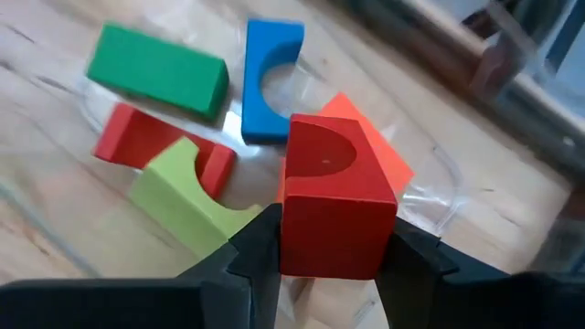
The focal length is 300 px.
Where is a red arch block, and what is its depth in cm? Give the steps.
Position in the image: (334, 197)
Edge pixels: (283, 194), (396, 200)
Apparent size = √((396 − 283)² + (200 − 194)²) = 113 px
Real size ≈ 3.0 cm
Depth = focal length × real size ÷ apparent size = 300 × 3.0 ÷ 113 = 8.0 cm
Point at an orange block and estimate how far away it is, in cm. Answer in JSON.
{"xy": [384, 150], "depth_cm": 16.1}
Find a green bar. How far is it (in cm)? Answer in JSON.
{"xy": [161, 68], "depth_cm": 15.0}
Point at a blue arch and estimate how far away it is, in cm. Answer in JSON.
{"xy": [254, 80], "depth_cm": 15.3}
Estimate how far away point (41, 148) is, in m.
0.170
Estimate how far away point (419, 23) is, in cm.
18.7
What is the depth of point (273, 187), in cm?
18.5
